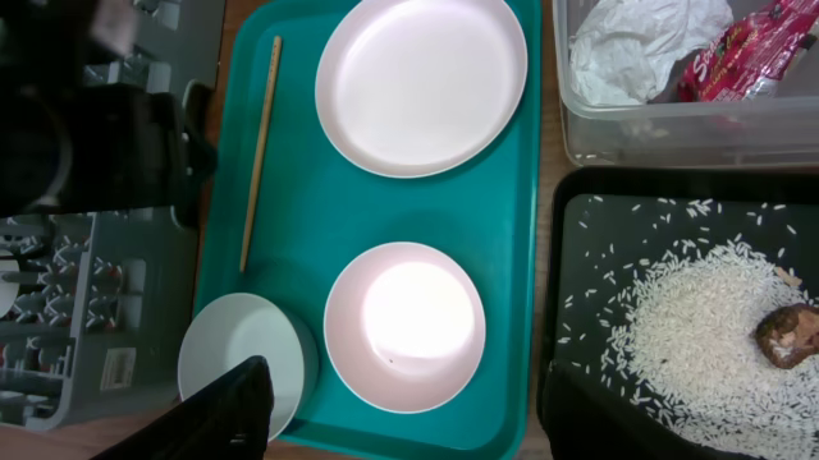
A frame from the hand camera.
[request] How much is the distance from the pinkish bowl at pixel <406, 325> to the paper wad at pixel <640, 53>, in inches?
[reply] About 10.2 inches
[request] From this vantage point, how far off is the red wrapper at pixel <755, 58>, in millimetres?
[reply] About 281 millimetres
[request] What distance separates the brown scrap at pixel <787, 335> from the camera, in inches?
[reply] About 9.8 inches
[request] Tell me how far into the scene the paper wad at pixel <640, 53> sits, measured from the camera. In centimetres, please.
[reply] About 28.1 centimetres
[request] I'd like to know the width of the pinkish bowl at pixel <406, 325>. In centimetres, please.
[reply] About 12.1 centimetres
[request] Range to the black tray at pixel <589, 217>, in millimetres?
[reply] About 313 millimetres
